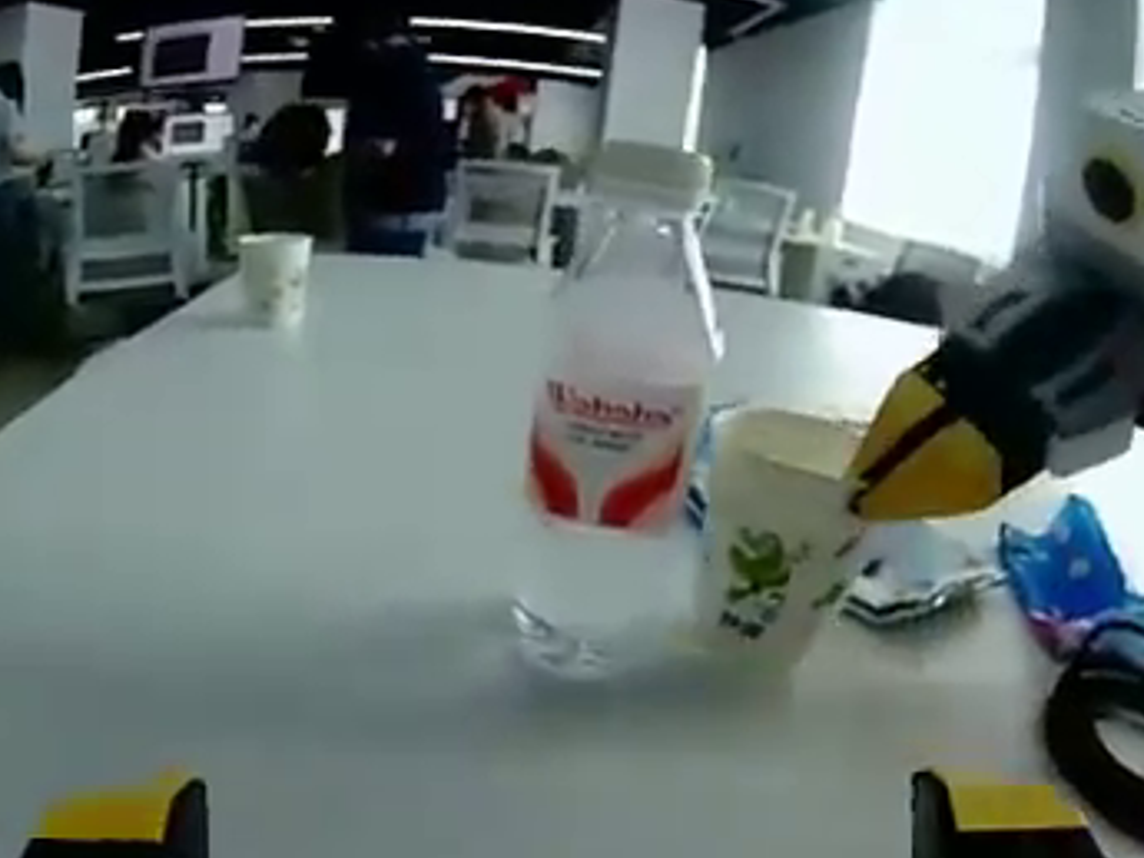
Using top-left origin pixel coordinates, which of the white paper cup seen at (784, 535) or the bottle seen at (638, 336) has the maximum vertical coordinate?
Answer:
the white paper cup
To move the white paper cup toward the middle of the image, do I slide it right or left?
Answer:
left
